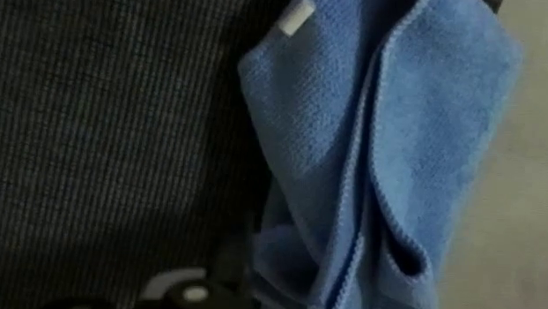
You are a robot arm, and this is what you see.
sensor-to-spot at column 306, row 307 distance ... 24 centimeters.
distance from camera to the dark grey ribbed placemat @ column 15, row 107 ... 26 centimeters.
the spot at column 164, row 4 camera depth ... 25 centimeters.
